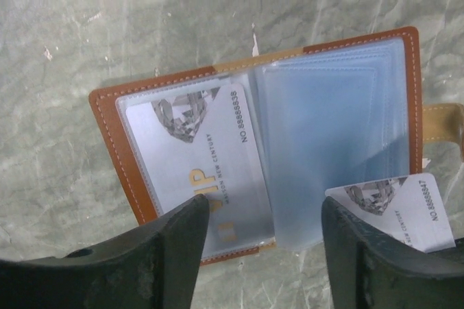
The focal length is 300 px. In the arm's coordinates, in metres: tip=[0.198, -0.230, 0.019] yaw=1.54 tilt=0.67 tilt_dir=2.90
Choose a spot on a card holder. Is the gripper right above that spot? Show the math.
Card holder: pixel (320, 102)
Spot straight below the gripper: (262, 197)
Offset right in the picture: about 0.028 m
Offset up in the picture: about 0.049 m
Picture right, in the arm's axes = (cos(yaw), sin(yaw)) = (cos(1.54), sin(1.54)) = (0.031, 1.000)
Picture up, in the arm's axes = (-sin(yaw), cos(yaw)) = (-1.000, 0.031)
Move = offset right * picture right + offset up * picture up = 0.028 * (0.031, 1.000) + 0.049 * (-1.000, 0.031) = (-0.048, 0.030) m
Target = tip + move = (0.198, -0.230) + (-0.048, 0.030) = (0.150, -0.200) m
Length of the move = sqrt((-0.048)^2 + 0.030^2) = 0.057 m
Lined up (within 0.02 m)? 0.057 >= 0.02, so no
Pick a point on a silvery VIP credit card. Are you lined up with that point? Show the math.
Silvery VIP credit card: pixel (188, 128)
Spot straight below the gripper: (262, 197)
Offset right in the picture: about -0.036 m
Offset up in the picture: about 0.036 m
Picture right, in the arm's axes = (cos(yaw), sin(yaw)) = (cos(1.54), sin(1.54)) = (0.031, 1.000)
Picture up, in the arm's axes = (-sin(yaw), cos(yaw)) = (-1.000, 0.031)
Move = offset right * picture right + offset up * picture up = -0.036 * (0.031, 1.000) + 0.036 * (-1.000, 0.031) = (-0.037, -0.035) m
Target = tip + move = (0.198, -0.230) + (-0.037, -0.035) = (0.161, -0.265) m
Length of the move = sqrt((-0.037)^2 + (-0.035)^2) = 0.051 m
Lined up (within 0.02 m)? 0.051 >= 0.02, so no
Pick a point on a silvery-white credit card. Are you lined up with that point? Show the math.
Silvery-white credit card: pixel (397, 203)
Spot straight below the gripper: (262, 197)
Offset right in the picture: about 0.067 m
Offset up in the picture: about -0.002 m
Picture right, in the arm's axes = (cos(yaw), sin(yaw)) = (cos(1.54), sin(1.54)) = (0.031, 1.000)
Picture up, in the arm's axes = (-sin(yaw), cos(yaw)) = (-1.000, 0.031)
Move = offset right * picture right + offset up * picture up = 0.067 * (0.031, 1.000) + (-0.002) * (-1.000, 0.031) = (0.004, 0.067) m
Target = tip + move = (0.198, -0.230) + (0.004, 0.067) = (0.202, -0.163) m
Length of the move = sqrt(0.004^2 + 0.067^2) = 0.067 m
Lined up (within 0.02 m)? 0.067 >= 0.02, so no
